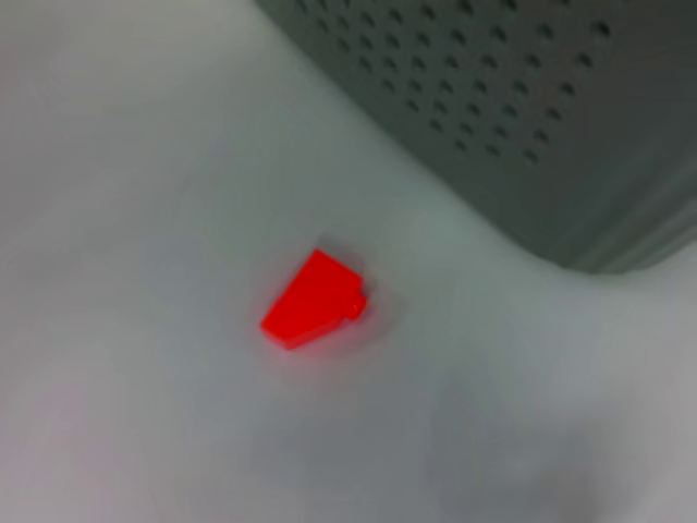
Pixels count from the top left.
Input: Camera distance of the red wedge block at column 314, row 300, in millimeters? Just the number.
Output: 216
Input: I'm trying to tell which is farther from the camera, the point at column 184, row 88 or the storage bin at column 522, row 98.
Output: point at column 184, row 88
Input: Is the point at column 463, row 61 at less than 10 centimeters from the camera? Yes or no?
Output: no
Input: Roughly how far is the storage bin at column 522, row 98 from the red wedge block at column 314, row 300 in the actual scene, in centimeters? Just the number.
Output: 9.5
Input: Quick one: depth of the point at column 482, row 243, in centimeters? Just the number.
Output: 23.5
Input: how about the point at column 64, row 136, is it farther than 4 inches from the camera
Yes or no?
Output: yes
